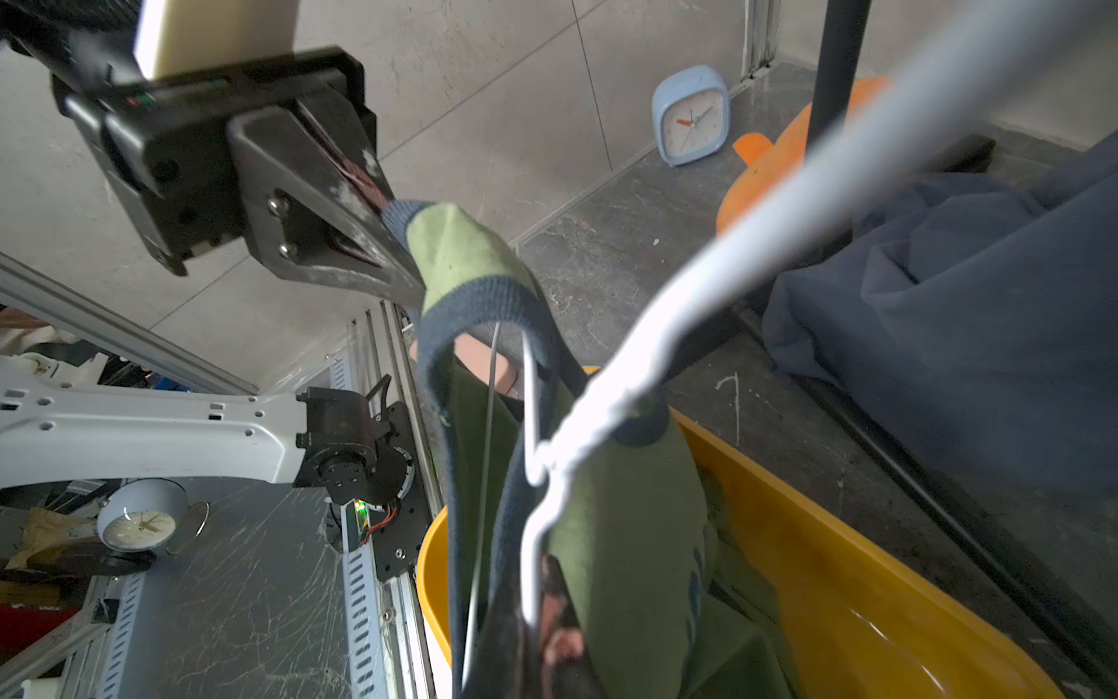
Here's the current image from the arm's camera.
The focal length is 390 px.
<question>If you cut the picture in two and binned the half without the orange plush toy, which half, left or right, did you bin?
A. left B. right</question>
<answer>A</answer>
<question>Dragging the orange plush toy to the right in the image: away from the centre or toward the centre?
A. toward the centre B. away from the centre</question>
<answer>B</answer>
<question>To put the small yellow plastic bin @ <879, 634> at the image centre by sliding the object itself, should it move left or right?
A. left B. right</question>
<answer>A</answer>
